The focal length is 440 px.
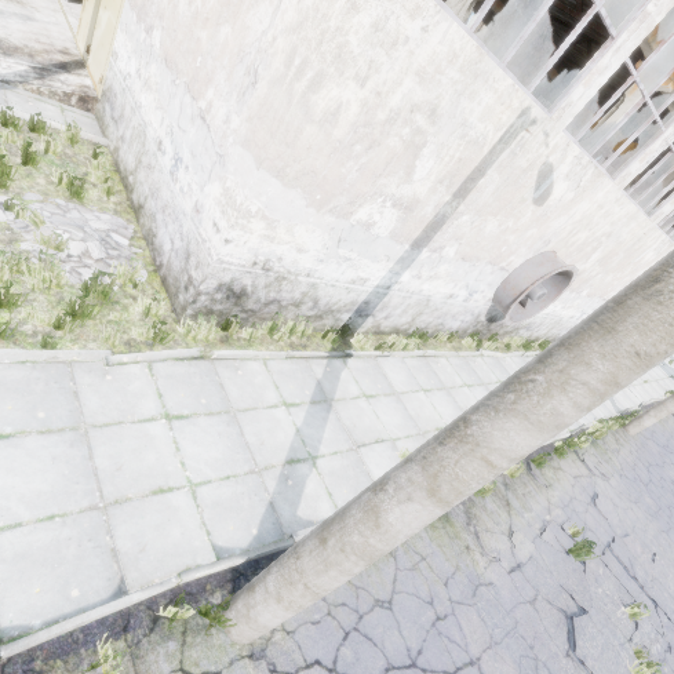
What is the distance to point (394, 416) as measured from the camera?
875 centimetres

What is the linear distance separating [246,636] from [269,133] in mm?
5632

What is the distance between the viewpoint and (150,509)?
487 centimetres

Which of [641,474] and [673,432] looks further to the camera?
[673,432]

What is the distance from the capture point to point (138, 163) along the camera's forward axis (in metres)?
8.42

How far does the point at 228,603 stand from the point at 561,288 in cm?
1157

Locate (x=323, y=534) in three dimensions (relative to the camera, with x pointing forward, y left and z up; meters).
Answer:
(3.53, 0.11, -1.62)

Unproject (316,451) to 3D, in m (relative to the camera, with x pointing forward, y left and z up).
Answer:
(6.91, 0.33, -1.83)

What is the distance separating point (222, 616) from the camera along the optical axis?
14.0ft

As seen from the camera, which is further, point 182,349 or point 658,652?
point 658,652

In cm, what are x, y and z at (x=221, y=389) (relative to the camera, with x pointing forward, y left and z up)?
(670, 177, -82)

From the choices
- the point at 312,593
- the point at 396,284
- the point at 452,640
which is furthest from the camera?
the point at 396,284

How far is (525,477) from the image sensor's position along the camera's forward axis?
9.99 meters

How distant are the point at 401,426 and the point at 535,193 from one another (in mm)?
5448

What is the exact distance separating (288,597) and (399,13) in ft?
19.9

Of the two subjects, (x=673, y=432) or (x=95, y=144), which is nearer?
(x=95, y=144)

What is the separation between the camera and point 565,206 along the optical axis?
33.3ft

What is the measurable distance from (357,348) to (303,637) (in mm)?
5886

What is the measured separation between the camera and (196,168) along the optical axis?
682cm

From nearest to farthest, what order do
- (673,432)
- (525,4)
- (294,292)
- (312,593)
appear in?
(312,593) < (294,292) < (673,432) < (525,4)

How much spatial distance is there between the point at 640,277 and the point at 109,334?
5986 mm

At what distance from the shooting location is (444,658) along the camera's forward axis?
563 cm

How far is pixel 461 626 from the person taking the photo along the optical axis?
613 cm
